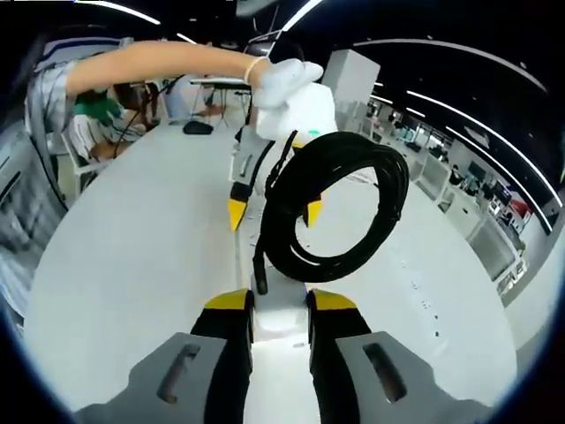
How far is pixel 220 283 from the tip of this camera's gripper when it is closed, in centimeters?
10.5

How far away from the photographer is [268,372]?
128 mm

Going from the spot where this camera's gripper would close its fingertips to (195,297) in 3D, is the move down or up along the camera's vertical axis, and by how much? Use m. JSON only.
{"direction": "down", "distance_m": 0.035}

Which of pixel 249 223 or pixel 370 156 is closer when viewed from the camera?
pixel 370 156

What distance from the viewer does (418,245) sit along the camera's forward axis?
1.143ft

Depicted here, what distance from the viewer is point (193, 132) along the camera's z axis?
0.49 meters

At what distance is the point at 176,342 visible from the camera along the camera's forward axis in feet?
0.17

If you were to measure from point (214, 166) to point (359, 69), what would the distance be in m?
4.54

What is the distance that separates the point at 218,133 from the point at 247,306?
22.65 inches

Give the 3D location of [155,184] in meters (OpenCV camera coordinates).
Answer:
(-0.227, -0.050, 0.282)

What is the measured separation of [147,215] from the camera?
0.742ft

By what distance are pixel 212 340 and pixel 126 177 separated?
1.201 ft

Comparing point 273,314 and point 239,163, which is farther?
point 239,163

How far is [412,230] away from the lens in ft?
1.29

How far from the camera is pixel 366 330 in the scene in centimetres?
6.4

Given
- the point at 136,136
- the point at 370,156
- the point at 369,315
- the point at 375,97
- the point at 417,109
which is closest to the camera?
the point at 370,156

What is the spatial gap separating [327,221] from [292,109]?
9.47 inches

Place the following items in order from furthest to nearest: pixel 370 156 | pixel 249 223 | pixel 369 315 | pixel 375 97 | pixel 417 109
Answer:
pixel 375 97, pixel 417 109, pixel 249 223, pixel 369 315, pixel 370 156

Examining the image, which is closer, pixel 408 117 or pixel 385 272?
pixel 385 272

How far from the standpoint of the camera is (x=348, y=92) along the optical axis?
133.31 inches

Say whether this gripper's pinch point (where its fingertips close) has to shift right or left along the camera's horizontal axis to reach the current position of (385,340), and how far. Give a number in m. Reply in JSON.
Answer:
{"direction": "right", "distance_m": 0.030}

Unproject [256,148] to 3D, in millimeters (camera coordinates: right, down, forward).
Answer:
(-26, -65, 187)

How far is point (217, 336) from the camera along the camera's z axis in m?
0.06

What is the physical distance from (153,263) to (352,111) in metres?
3.93

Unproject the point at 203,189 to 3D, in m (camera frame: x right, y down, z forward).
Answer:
(-0.136, -0.039, 0.308)

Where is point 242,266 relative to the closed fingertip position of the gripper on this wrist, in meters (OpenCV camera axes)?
(-0.058, 0.010, 0.086)

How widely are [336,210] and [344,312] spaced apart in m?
0.30
